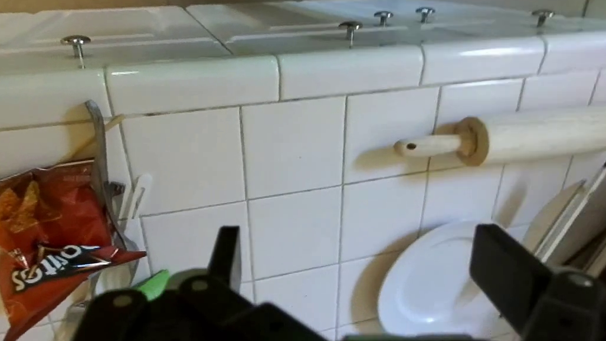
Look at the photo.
- Depth to pixel (596, 8), please. In inches, please. No need to be exact.
- Roughly 29 inches.
- Depth to pixel (366, 228), please. In inches, please. No need to be exact.
- Roughly 21 inches.
- Depth to pixel (303, 136), please. In inches, please. No need to be exact.
- Roughly 18 inches.
- Depth to pixel (496, 134), please. In inches, please. No need to be exact.
- Roughly 19 inches.
- Depth to pixel (402, 225), please. In inches, please. No need to be exact.
- Roughly 21 inches.
- Depth to pixel (528, 179), please. In inches, please. No need to be exact.
- Roughly 23 inches.
